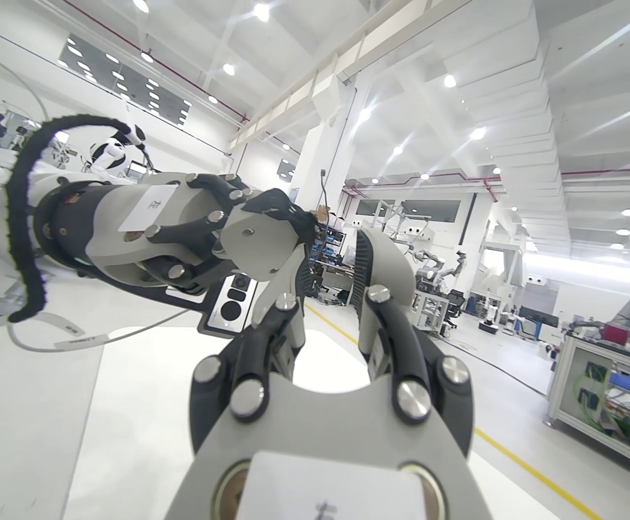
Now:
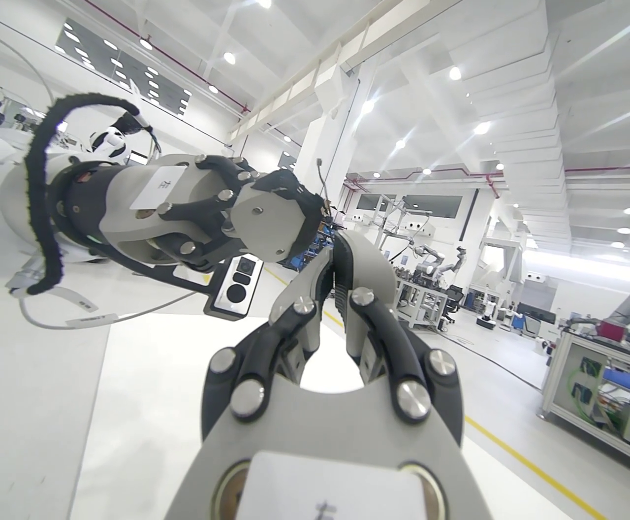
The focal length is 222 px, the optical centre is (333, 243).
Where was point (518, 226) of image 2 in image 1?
[516, 229]
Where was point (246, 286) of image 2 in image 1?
[241, 303]
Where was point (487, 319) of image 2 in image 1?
[489, 323]
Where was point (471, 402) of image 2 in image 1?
[476, 409]
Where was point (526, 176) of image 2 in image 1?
[523, 180]
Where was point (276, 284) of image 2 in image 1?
hidden
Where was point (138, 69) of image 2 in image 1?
[139, 81]
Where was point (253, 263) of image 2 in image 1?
[248, 278]
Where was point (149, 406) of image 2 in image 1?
[142, 426]
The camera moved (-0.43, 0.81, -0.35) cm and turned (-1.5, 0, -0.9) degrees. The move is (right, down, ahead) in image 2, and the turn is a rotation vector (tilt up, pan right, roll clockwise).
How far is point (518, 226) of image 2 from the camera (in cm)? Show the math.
Same point in image 1: (516, 229)
Lens distortion: small
With the camera's turn undone = (516, 229) rotated by (1.5, 0, 0.9) degrees = (517, 226)
Parallax in x = 517 − 518 = -1 px, too small to triangulate
Depth ≈ 675.4 cm
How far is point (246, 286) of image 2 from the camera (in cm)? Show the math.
Same point in image 1: (241, 303)
Lens distortion: small
With the camera's turn undone = (241, 303) rotated by (1.5, 0, 0.9) degrees = (241, 295)
Parallax in y = 295 − 286 = 9 px, too small to triangulate
Depth ≈ 22.5 cm
